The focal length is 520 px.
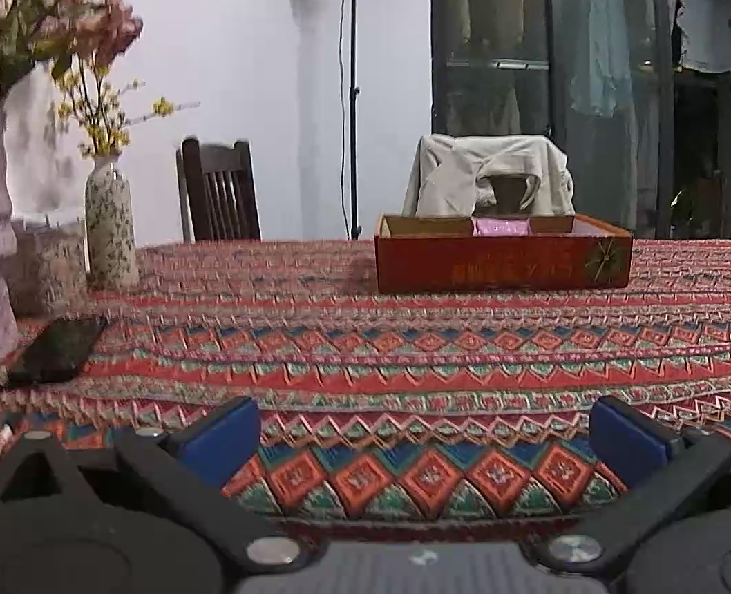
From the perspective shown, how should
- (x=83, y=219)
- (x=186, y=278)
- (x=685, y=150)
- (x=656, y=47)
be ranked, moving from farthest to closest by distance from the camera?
(x=685, y=150), (x=656, y=47), (x=186, y=278), (x=83, y=219)

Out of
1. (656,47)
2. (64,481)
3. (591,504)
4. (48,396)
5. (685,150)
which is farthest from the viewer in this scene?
(685,150)

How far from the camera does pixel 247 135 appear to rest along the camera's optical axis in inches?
59.21

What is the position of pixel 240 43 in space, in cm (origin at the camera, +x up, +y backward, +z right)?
(74.8, -138.1, -39.1)

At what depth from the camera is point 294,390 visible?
359mm

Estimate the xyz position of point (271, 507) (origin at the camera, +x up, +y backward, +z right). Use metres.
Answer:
(-0.105, -0.242, -0.049)

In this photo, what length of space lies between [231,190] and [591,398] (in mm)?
1194

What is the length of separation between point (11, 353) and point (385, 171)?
1.90 metres

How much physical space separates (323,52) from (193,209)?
1.28 meters

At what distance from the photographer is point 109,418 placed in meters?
0.32

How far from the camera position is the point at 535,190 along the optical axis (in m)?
1.50

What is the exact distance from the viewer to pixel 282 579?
0.06m

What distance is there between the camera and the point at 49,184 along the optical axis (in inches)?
25.32

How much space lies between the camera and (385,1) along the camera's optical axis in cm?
197.4

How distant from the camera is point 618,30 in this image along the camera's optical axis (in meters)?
2.03

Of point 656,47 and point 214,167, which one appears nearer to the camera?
point 214,167

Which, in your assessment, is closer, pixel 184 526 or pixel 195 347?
pixel 184 526

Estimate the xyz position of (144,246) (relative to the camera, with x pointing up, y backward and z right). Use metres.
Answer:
(0.092, -0.937, -0.432)

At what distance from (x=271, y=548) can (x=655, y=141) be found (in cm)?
265.1

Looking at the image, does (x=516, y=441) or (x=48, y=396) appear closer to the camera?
(x=516, y=441)

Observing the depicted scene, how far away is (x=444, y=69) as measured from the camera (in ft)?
7.06

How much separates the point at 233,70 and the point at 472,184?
0.80 metres

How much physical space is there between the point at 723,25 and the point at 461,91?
191.9cm
